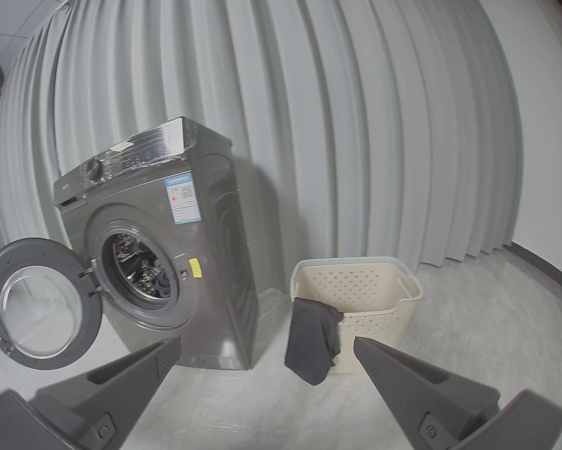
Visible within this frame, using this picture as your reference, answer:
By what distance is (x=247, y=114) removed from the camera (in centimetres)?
84.9

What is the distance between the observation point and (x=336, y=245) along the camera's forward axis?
3.433 ft

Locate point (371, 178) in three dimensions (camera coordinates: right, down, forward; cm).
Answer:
(48.2, -25.2, 94.7)

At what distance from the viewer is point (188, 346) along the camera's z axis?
1.787 ft

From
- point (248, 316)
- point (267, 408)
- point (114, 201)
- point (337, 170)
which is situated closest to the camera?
point (114, 201)

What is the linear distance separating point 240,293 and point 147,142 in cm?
53.5

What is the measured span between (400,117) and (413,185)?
0.38 meters

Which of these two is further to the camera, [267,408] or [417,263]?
[417,263]

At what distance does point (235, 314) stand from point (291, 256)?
1.795ft

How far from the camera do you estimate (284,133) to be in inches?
34.47

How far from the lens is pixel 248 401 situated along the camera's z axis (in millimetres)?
471

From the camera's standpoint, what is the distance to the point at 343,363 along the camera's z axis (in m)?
0.53

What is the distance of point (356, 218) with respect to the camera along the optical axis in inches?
37.83

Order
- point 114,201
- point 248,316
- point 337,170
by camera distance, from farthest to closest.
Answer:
1. point 337,170
2. point 248,316
3. point 114,201

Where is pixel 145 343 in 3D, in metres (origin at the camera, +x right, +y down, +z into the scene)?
(-0.551, 0.478, 0.556)

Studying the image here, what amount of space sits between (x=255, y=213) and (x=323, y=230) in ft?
1.20

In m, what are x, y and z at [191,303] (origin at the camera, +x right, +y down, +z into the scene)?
(-0.263, 0.230, 0.485)

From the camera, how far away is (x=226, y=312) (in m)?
0.49

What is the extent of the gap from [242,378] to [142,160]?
0.78m

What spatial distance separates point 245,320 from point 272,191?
1.944ft

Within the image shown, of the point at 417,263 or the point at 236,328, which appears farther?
the point at 417,263

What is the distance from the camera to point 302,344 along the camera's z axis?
18.07 inches
